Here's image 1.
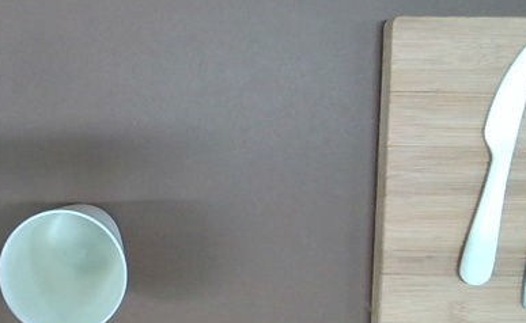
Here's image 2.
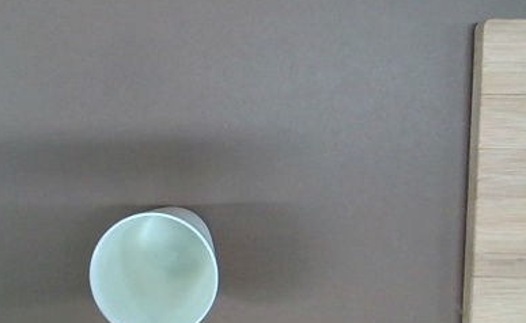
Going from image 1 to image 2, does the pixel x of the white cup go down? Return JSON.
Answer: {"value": "no"}
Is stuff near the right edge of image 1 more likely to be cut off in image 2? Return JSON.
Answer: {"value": "yes"}
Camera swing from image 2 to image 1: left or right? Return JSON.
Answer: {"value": "right"}
